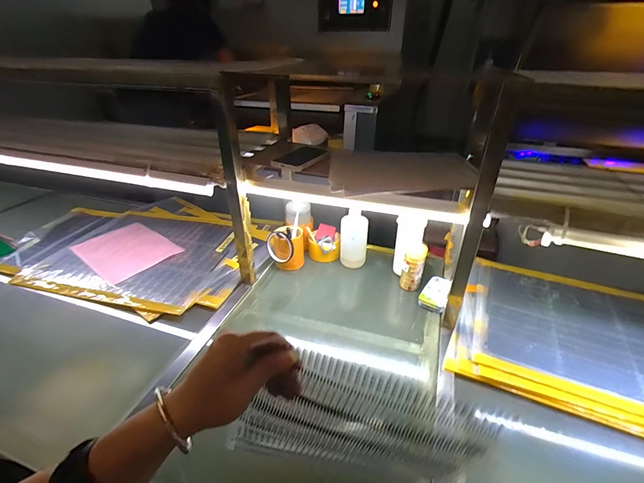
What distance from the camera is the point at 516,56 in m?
1.694

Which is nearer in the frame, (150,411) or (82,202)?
(150,411)

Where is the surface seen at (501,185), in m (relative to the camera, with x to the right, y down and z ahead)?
(0.357, -0.112, 0.660)

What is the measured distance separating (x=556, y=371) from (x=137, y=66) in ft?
4.064

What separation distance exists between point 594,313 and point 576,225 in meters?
0.362

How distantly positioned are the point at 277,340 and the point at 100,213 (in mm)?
1001

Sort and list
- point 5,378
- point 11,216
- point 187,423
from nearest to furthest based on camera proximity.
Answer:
point 187,423
point 5,378
point 11,216

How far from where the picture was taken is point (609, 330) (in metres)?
0.726

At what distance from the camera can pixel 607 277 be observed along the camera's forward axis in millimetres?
1403

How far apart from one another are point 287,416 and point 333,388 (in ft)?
0.218

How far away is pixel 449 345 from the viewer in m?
0.690

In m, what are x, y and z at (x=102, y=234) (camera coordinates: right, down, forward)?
(-0.636, -0.019, 0.961)

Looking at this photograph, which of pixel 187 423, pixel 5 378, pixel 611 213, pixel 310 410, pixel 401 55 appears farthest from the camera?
pixel 401 55

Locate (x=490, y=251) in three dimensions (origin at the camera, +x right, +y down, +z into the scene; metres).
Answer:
(0.721, 0.043, 1.417)

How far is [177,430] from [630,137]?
1.931 metres

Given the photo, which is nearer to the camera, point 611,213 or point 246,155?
point 611,213

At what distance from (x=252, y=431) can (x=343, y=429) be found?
0.337 feet

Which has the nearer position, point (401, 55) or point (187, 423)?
point (187, 423)

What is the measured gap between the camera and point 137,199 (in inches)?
52.26

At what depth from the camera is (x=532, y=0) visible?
1.585 metres

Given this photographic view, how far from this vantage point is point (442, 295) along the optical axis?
0.798 meters

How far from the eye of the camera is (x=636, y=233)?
0.532 metres

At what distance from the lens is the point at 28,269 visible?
2.629 ft
